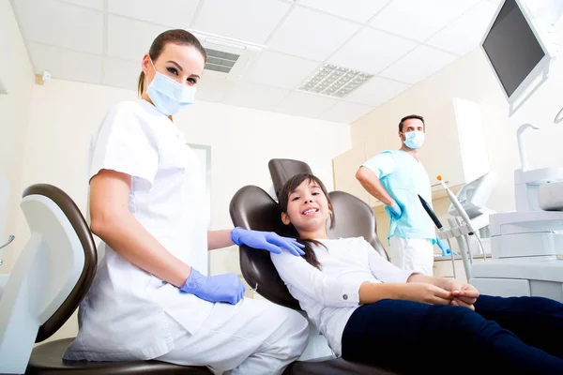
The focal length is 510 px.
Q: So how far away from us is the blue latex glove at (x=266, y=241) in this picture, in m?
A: 1.4 meters.
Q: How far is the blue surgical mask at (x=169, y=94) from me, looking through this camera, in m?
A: 1.4 meters.
